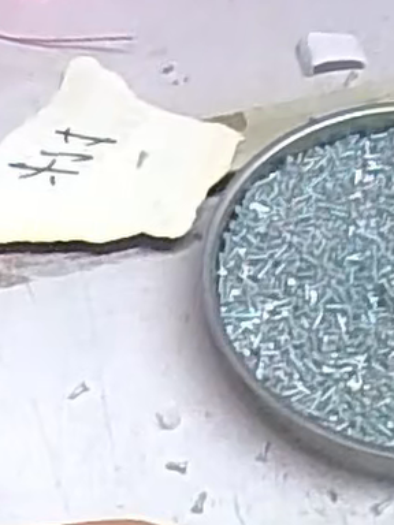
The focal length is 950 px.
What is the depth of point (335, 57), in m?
0.381
